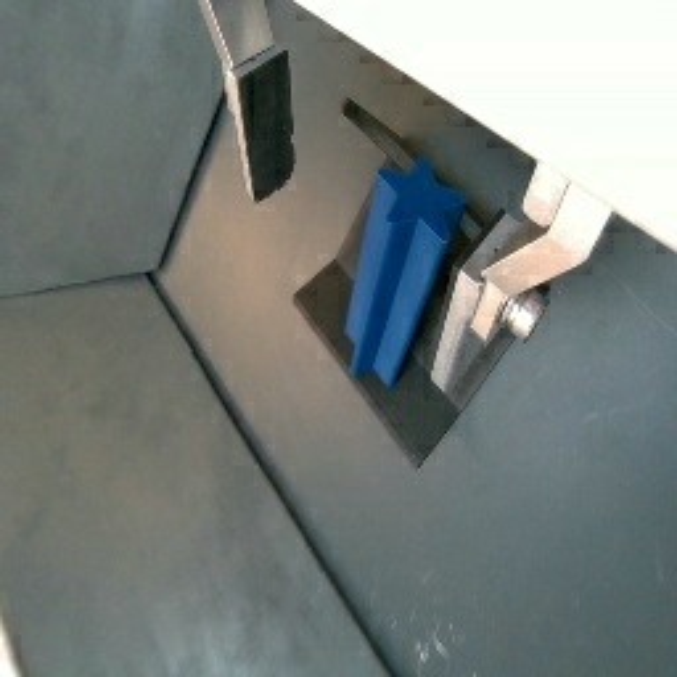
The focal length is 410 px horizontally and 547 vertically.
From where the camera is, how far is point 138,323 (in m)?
0.399

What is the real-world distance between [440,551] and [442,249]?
0.173m

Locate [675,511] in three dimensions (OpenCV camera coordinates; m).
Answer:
(0.180, 0.068, 0.214)

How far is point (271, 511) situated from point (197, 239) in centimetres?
19.7

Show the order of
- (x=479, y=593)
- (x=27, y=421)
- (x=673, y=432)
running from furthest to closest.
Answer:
(x=27, y=421) > (x=479, y=593) > (x=673, y=432)

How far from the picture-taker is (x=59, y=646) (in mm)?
305

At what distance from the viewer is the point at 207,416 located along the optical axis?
0.367 m

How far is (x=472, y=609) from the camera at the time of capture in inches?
10.78

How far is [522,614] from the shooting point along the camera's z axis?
25.7cm

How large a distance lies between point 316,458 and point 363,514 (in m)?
0.050

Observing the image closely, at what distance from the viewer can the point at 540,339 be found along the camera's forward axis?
0.790 ft

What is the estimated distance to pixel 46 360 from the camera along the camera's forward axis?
15.13 inches

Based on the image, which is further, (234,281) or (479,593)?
(234,281)

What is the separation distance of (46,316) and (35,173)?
0.338 feet

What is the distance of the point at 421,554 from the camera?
290 mm

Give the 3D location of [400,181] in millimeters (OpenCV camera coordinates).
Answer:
(33, -55, 193)

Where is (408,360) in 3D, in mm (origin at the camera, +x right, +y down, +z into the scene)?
(51, 11, 274)

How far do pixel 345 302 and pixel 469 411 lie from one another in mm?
98

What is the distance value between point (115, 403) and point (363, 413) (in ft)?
0.748

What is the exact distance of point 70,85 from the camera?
13.18 inches

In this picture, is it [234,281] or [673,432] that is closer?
[673,432]

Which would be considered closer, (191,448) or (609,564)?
(609,564)

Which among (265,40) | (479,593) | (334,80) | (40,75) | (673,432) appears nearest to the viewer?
(265,40)
